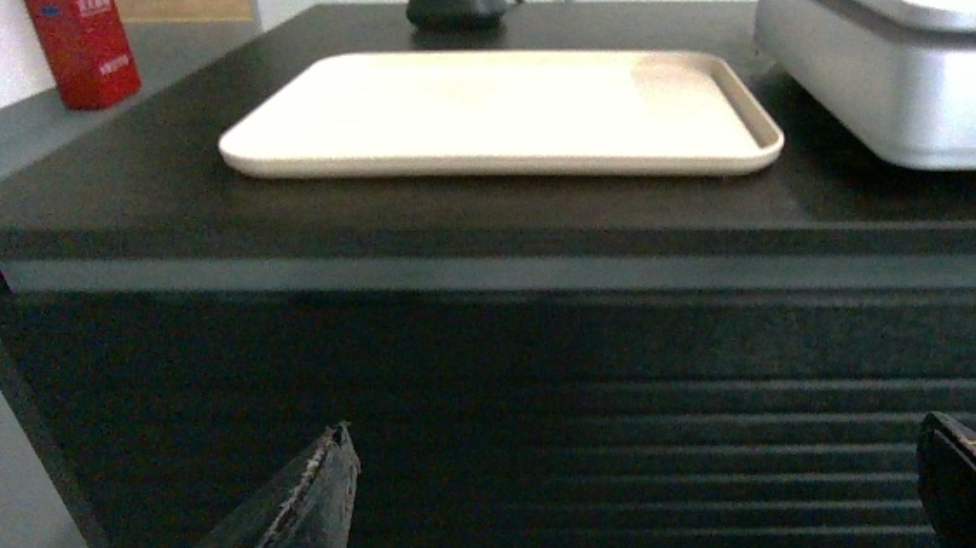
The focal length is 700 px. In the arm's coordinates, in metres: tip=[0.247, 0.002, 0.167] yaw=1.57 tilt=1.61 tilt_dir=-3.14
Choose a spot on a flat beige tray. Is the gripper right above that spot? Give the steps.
Flat beige tray: pixel (505, 111)
Going straight down, the gripper lands: below the image
Error right in the image ≈ -0.050 m
Error up in the image ≈ 0.374 m
Image right, in the arm's axes = (cos(yaw), sin(yaw)) = (cos(1.57), sin(1.57)) = (0.001, 1.000)
Image up, in the arm's axes = (-sin(yaw), cos(yaw)) = (-1.000, 0.001)
Move = error right × image right + error up × image up = -0.050 × (0.001, 1.000) + 0.374 × (-1.000, 0.001) = (-0.374, -0.050) m
New position = tip + move = (0.247, 0.002) + (-0.374, -0.050) = (-0.127, -0.048) m
Distance to move = √((-0.374)² + (-0.050)²) = 0.377 m
Lined up (within 0.02 m)? 0.377 ≥ 0.02, so no
